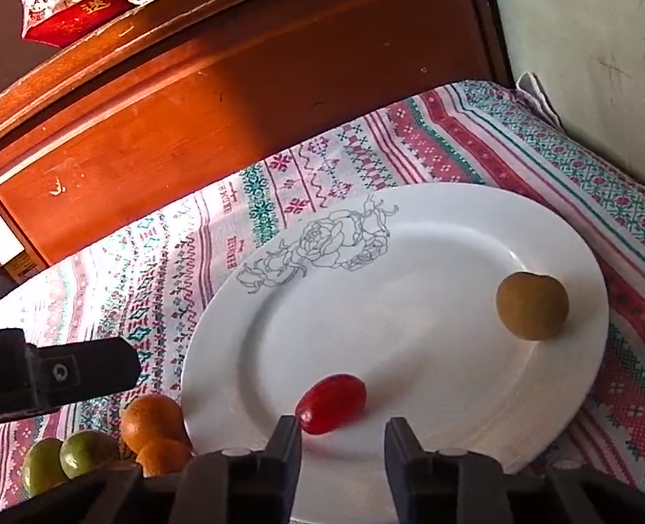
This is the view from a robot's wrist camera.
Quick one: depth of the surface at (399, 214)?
30.1cm
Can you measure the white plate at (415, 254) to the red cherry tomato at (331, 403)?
10.8cm
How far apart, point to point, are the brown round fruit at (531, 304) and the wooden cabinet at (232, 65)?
28.5cm
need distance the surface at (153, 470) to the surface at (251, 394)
6.0cm
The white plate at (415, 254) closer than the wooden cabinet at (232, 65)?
yes
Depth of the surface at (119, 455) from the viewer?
24.2cm
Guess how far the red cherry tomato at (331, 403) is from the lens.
20.3cm
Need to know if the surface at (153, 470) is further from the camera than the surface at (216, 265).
no
